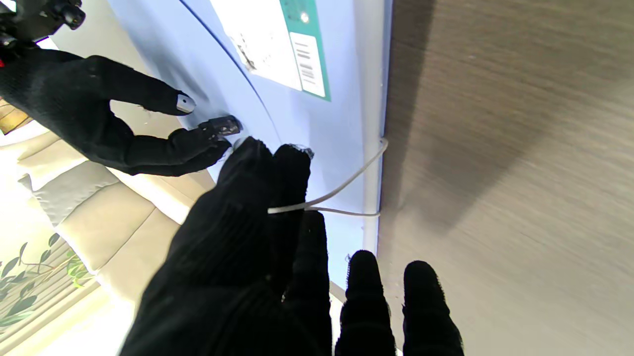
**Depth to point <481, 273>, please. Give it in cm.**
18.6 cm

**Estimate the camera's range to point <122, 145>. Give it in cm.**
20.7 cm

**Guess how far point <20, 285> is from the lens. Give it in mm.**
627 mm

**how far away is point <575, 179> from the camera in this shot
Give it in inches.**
4.2 in

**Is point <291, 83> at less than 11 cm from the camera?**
no

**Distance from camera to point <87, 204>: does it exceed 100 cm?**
no

